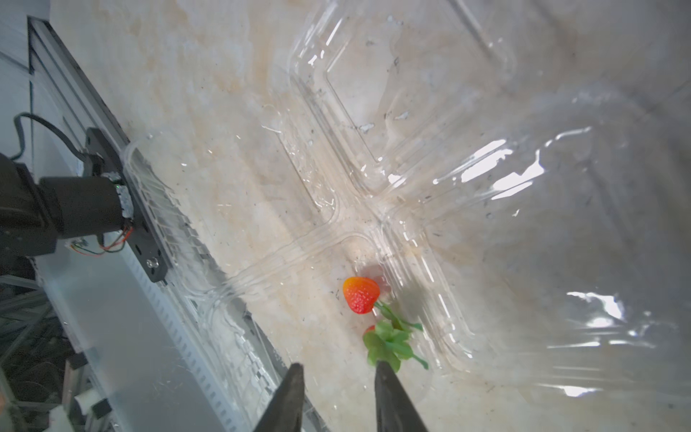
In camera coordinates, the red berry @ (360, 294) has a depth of 148 mm.
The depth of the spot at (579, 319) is 113 mm.
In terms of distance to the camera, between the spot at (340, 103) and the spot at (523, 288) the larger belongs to the spot at (340, 103).
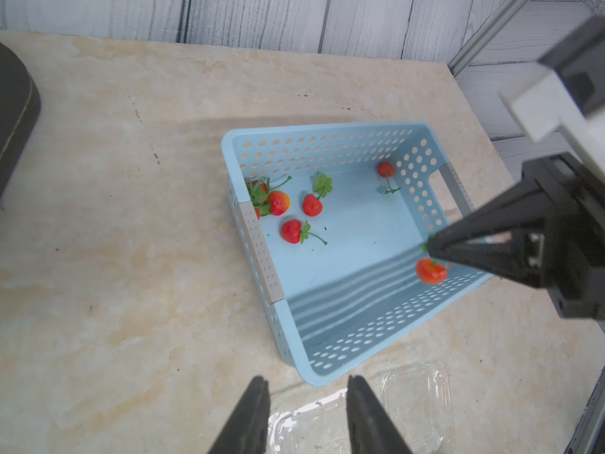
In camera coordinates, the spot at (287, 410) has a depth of 234 mm.
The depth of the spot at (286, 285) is 274 mm.
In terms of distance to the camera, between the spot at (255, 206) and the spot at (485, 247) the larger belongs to the spot at (255, 206).
